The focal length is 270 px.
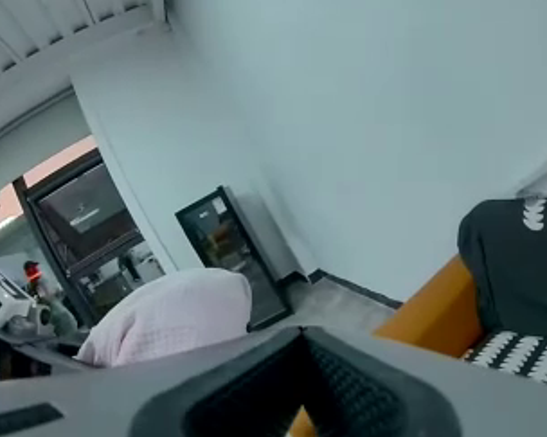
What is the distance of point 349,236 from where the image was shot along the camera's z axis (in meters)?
1.33

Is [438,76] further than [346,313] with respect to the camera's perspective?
No

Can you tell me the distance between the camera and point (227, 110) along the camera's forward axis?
2125 millimetres

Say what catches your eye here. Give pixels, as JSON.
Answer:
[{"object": "cloth", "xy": [175, 315]}]

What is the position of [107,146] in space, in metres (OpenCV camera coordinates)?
(-1.357, -0.548, 2.012)

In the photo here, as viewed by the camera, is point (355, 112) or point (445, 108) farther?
point (355, 112)

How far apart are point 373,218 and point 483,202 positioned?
20.79 inches

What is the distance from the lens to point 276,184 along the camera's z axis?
6.237 feet

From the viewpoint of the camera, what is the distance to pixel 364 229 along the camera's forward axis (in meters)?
1.17

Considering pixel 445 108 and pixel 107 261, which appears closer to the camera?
pixel 445 108

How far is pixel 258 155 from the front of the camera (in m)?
1.92

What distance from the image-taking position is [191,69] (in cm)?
206.6

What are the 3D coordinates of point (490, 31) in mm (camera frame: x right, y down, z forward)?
(401, -345, 340)

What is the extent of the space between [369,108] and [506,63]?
0.44 metres

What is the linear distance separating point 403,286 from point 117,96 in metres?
2.45

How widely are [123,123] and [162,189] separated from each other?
64.5cm

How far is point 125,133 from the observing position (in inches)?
80.21

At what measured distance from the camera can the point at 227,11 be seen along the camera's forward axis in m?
1.19
